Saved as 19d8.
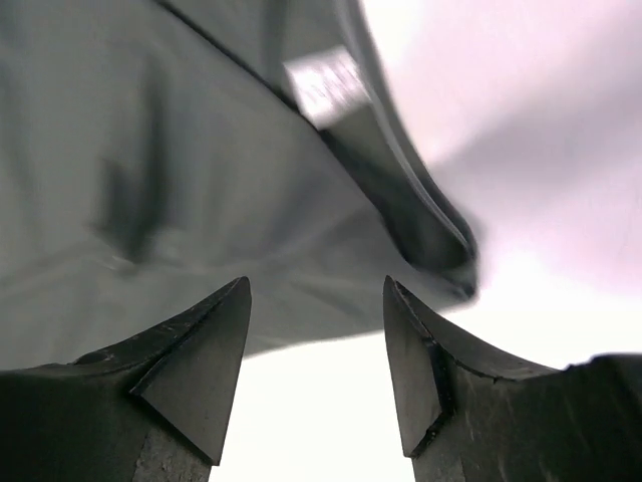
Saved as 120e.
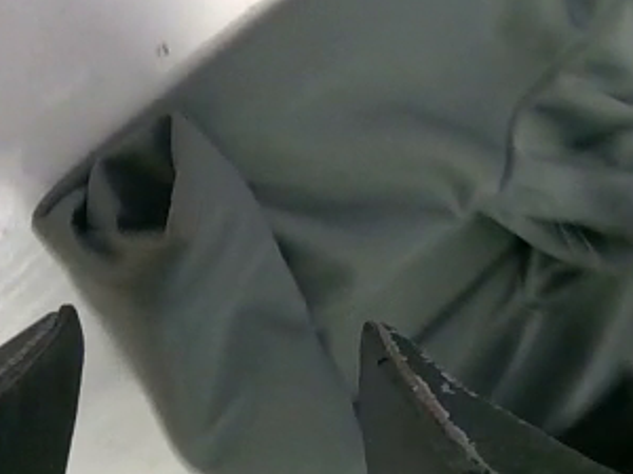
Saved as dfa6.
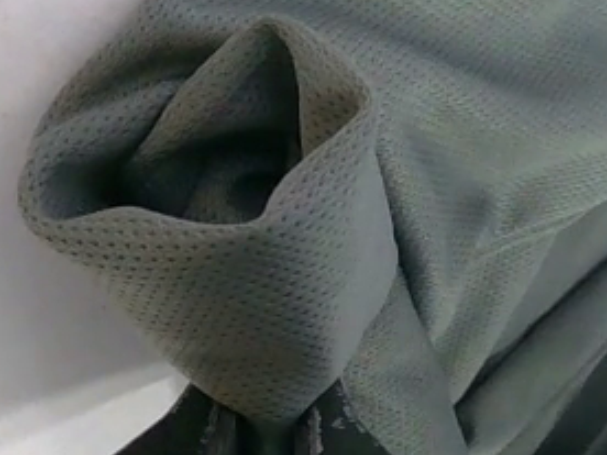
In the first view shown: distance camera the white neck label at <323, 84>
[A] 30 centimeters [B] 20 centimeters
[B]

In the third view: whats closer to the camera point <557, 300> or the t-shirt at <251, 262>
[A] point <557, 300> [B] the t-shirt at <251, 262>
[B]

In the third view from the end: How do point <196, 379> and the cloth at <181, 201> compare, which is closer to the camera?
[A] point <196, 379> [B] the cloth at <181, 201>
[A]

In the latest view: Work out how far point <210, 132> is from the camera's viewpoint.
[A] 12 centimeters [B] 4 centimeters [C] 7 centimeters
[A]

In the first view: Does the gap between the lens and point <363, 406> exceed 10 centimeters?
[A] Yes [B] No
[A]

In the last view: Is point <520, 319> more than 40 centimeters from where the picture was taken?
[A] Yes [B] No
[B]

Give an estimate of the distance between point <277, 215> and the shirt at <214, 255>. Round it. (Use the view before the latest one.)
3 centimeters

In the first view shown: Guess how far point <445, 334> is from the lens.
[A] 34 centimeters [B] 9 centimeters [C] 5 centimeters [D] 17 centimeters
[B]

